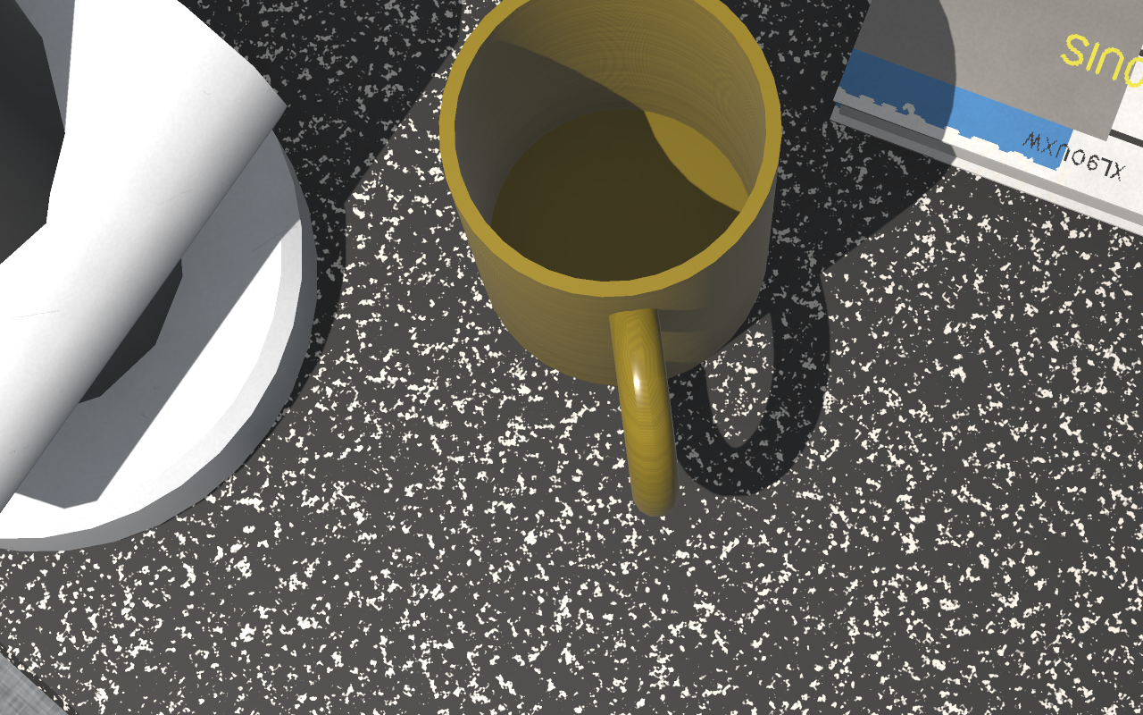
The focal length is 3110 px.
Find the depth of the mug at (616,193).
705 millimetres
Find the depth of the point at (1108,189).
686 millimetres
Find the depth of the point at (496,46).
614 millimetres
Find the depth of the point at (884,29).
694 millimetres
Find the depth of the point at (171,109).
579 millimetres
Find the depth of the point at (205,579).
699 millimetres
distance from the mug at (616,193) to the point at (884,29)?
71 millimetres
